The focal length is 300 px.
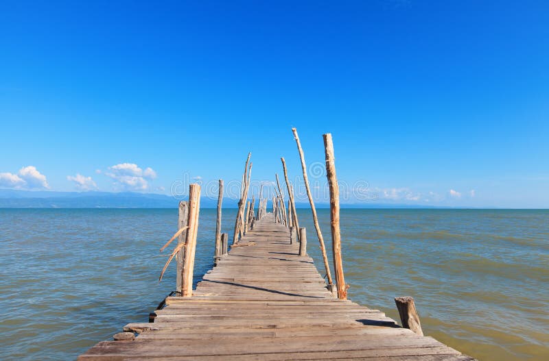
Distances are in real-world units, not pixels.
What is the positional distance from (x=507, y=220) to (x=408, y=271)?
56927 mm

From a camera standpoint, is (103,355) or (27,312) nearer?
(103,355)

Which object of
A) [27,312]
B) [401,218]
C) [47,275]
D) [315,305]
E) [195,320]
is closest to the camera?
[195,320]

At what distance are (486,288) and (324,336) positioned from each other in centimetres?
948

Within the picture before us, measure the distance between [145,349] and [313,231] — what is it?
1129 inches

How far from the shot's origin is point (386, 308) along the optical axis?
7.79m

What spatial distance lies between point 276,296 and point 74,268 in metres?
10.4

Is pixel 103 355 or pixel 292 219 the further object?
pixel 292 219

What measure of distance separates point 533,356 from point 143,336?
21.9ft

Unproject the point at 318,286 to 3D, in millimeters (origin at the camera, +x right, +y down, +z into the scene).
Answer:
(902, 2201, 6164)

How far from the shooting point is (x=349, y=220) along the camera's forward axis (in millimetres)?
52438

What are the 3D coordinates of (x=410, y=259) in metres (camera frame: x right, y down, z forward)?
(6.82, 3.95, 14.91)

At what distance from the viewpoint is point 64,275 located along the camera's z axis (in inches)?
427

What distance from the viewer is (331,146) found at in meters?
5.71

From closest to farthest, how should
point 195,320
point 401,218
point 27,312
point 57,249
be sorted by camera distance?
point 195,320 < point 27,312 < point 57,249 < point 401,218

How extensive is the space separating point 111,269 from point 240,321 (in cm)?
1048

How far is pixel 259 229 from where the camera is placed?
2002 centimetres

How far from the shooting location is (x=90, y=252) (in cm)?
1598

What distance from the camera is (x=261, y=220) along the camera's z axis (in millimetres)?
30953

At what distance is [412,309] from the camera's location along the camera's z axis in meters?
3.59

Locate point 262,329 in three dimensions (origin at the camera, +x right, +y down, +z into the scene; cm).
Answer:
(-14, 169, 337)

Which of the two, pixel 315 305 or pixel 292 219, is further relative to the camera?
pixel 292 219

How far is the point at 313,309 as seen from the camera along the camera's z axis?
13.9ft
